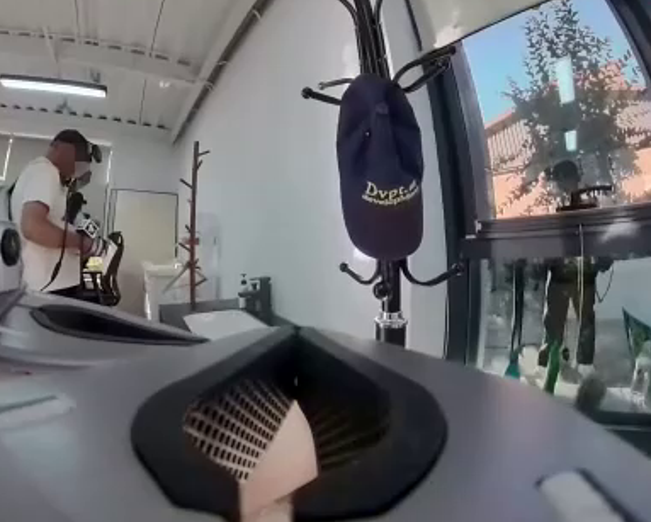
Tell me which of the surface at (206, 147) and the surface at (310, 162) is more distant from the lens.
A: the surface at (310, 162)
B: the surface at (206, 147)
B
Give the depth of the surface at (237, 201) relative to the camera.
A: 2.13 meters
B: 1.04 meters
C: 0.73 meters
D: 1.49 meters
D
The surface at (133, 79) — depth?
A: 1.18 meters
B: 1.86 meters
B
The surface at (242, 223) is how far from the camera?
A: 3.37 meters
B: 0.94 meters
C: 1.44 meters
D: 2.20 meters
C
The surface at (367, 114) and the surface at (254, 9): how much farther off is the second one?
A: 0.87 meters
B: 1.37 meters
A
